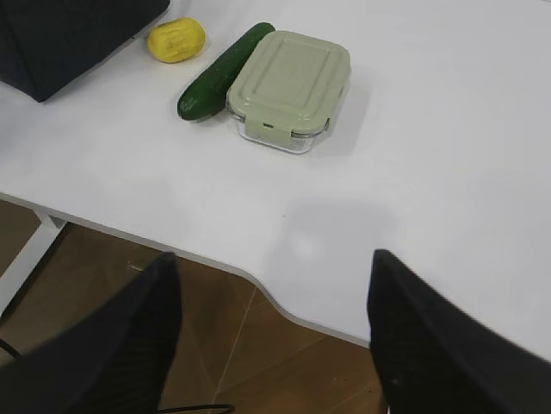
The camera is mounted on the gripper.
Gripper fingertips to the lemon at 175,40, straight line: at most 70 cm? yes
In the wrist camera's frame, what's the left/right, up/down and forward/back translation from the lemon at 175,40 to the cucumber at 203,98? 4.2 cm right / 7.8 cm down / 5.4 cm back
